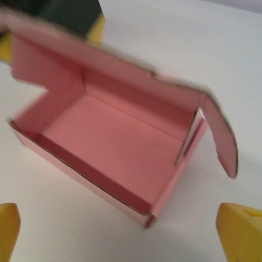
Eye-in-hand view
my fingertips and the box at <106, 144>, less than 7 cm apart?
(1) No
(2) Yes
1
